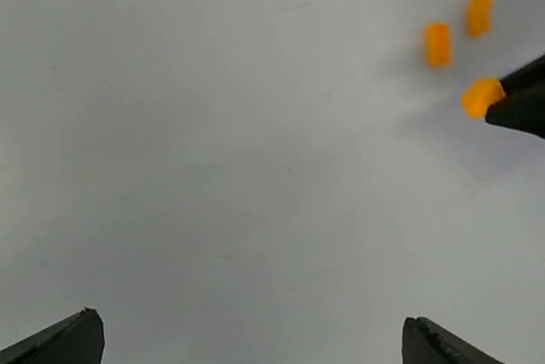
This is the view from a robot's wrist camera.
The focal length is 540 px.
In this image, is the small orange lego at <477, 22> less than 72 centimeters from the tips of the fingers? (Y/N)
Y.
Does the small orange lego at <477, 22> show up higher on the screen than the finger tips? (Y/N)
Y.
